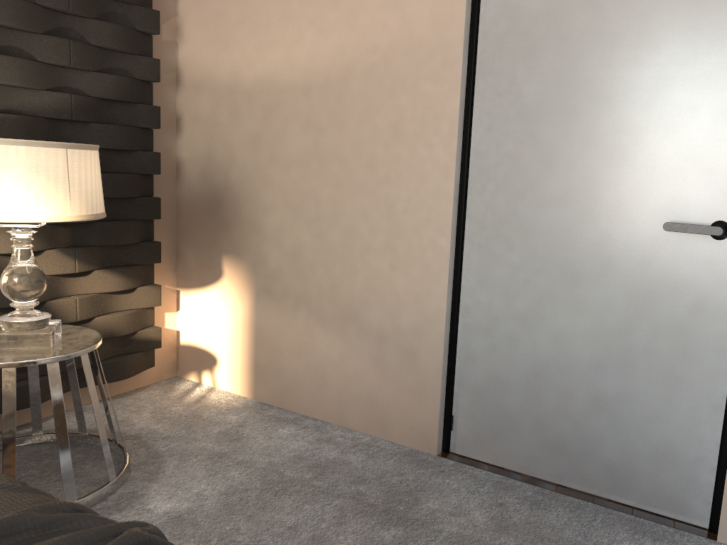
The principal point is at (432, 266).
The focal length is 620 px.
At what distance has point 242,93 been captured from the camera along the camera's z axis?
8.90 feet

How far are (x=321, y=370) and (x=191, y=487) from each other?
73 cm

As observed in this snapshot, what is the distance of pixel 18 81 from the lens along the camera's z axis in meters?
2.21

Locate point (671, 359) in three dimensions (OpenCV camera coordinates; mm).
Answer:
(773, 300, 2014)

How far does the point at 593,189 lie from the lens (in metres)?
2.08

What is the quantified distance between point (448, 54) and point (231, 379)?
5.82ft

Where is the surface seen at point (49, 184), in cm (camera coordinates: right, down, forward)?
(-108, -23, 177)

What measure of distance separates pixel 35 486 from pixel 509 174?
6.18 ft

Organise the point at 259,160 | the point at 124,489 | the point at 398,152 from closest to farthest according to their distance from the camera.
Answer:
the point at 124,489 < the point at 398,152 < the point at 259,160

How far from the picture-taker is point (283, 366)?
2759mm

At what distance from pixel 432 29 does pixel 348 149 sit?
559 mm

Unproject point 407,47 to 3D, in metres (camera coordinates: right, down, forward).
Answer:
(-0.09, -0.81, 2.30)

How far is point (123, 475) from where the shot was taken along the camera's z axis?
2.08m

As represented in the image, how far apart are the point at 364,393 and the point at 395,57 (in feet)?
4.36

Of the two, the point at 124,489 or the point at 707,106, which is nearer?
the point at 707,106

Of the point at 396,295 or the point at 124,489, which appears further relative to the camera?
the point at 396,295

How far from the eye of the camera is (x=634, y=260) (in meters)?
2.04

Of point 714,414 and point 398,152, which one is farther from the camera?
point 398,152

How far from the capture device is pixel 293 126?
2.59 meters

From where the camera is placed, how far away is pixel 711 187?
1.91 meters

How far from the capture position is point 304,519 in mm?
1929

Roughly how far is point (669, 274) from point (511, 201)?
1.93 feet

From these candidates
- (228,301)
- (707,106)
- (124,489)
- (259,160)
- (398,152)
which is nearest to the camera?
(707,106)
